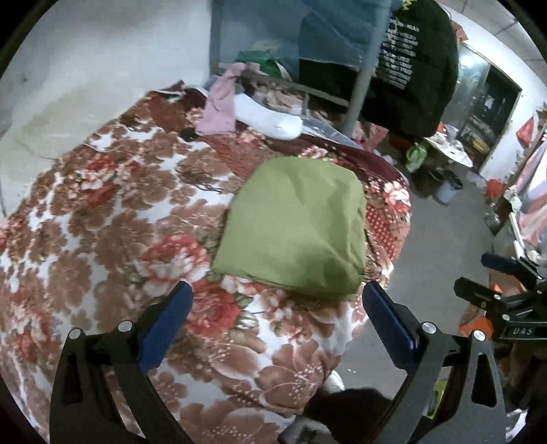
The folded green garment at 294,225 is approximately 32.3 cm in width.
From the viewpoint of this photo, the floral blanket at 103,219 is 49.2 cm away.
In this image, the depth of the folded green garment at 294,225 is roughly 46.4 cm.
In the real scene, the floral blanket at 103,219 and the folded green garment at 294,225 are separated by 57.6 cm, point to point.
